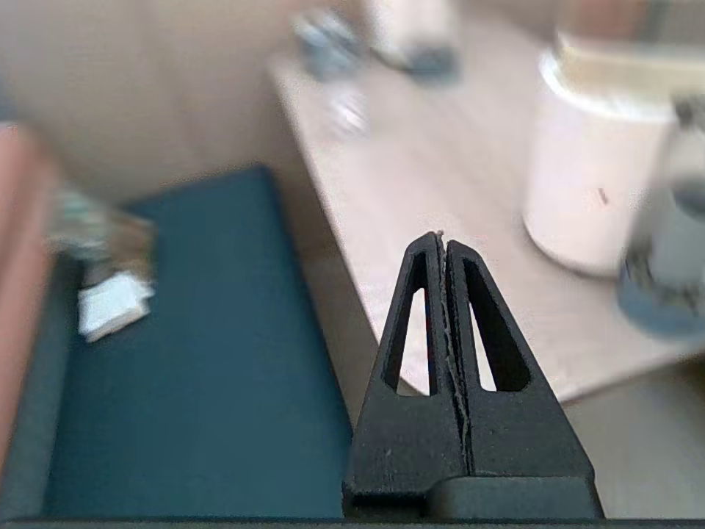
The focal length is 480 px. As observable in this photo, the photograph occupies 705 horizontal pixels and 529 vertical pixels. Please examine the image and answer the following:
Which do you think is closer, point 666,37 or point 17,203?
point 666,37

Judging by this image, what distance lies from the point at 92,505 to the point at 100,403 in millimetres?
210

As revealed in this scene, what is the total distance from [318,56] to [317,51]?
0.47 inches

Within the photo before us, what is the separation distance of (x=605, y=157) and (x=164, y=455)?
0.844 meters

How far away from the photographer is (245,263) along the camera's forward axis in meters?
1.224

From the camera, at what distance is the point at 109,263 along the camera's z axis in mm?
1202

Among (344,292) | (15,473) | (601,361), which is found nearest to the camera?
(601,361)

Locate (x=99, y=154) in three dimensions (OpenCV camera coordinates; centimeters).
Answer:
(-73.2, -32.0, 145.9)

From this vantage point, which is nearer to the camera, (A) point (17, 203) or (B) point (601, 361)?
(B) point (601, 361)

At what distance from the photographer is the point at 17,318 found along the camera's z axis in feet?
2.848

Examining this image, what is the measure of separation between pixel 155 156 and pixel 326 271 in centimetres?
65.8

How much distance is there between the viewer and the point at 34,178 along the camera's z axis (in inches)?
44.67

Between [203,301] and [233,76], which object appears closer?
[203,301]

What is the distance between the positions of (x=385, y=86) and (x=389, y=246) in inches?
22.95

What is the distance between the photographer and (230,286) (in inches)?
46.02

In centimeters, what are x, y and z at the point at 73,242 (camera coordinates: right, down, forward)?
(-61.2, -4.7, 110.6)

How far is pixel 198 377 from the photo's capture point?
985mm

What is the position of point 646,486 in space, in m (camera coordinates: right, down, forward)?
(0.671, 0.506, 1.022)

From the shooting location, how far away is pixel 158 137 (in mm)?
1477

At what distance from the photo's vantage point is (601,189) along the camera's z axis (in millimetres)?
526

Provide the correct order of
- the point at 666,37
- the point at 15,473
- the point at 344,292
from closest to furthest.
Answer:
the point at 666,37, the point at 15,473, the point at 344,292

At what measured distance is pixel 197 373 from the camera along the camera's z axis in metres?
0.995

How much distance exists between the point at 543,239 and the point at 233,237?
884mm
